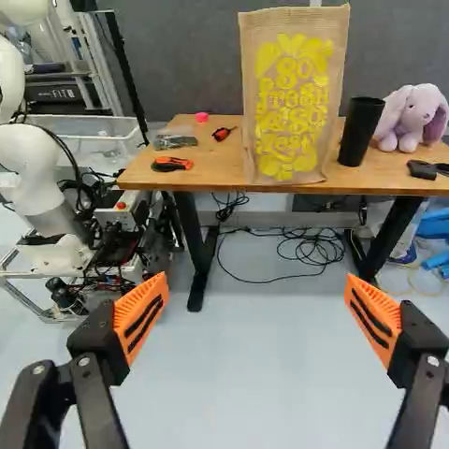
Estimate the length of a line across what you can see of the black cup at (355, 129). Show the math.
Real size ≈ 7.7 cm
Opposite edges: (344, 125), (371, 135)
Apparent size = √((371 - 344)² + (135 - 125)²) = 29 px
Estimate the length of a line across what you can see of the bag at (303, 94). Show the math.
Real size ≈ 21.0 cm
Opposite edges: (243, 97), (340, 93)
Apparent size = √((340 - 243)² + (97 - 93)²) = 97 px
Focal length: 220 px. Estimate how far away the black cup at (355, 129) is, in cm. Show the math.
Depth = focal length · real size / apparent size = 220 · 7.7 / 29 = 58.4 cm
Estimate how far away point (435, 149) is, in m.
0.756
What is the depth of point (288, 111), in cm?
48.1
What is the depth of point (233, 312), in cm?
105.6
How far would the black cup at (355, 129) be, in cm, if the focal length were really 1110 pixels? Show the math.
Depth = focal length · real size / apparent size = 1110 · 7.7 / 29 = 294.7 cm
